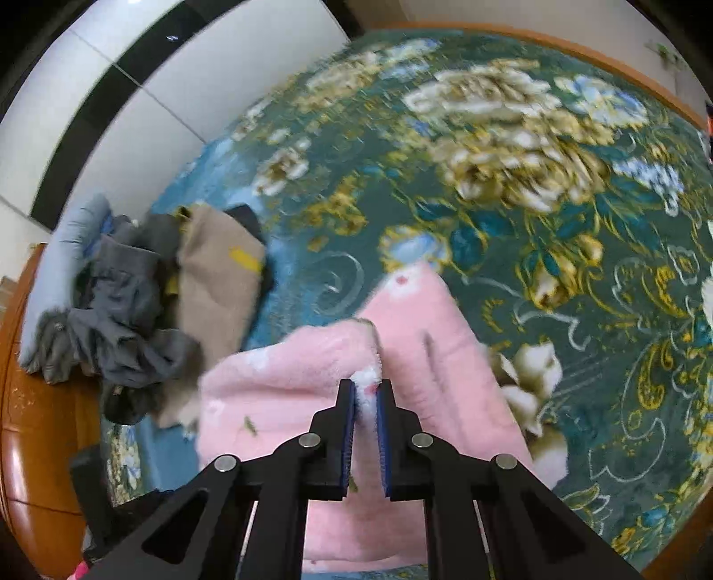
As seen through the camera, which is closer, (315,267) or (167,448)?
(315,267)

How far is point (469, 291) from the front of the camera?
9.56 inches

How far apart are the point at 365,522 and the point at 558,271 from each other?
0.251 m

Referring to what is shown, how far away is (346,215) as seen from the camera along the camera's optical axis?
13.82 inches

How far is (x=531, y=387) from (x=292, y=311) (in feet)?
0.918

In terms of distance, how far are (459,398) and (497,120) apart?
0.395 meters

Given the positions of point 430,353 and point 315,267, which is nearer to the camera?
point 430,353

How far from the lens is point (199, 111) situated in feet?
3.159

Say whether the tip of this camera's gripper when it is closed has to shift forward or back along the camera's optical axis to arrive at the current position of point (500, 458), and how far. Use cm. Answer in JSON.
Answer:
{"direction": "back", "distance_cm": 6.8}

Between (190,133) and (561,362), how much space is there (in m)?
1.726

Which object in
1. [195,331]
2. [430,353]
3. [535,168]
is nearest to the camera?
[430,353]

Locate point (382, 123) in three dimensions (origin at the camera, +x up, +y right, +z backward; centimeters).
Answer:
(33.8, 3.6, -39.9)

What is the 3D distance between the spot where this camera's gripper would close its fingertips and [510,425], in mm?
101

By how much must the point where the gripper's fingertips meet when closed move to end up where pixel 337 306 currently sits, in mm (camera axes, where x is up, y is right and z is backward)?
(45, -28, -178)

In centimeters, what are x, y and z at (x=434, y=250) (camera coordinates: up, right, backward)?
(6.7, 7.6, -27.4)

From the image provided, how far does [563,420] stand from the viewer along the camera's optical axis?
16.6 centimetres

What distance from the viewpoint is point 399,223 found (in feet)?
1.007

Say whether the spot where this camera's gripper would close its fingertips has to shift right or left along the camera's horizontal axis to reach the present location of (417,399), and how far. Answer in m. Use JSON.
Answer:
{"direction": "right", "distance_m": 0.033}

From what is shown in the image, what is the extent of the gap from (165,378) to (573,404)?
484mm

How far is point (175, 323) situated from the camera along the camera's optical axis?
340mm

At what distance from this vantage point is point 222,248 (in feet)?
1.075

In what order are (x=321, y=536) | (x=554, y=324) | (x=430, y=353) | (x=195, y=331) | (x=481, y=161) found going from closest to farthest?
1. (x=321, y=536)
2. (x=430, y=353)
3. (x=554, y=324)
4. (x=481, y=161)
5. (x=195, y=331)

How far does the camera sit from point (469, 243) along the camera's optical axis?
0.258m

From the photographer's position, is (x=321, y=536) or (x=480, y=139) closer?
(x=321, y=536)

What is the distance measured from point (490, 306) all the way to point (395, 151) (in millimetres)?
275

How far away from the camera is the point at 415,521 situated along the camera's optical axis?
0.102 metres

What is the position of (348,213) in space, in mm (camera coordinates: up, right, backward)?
(135, -18, -350)
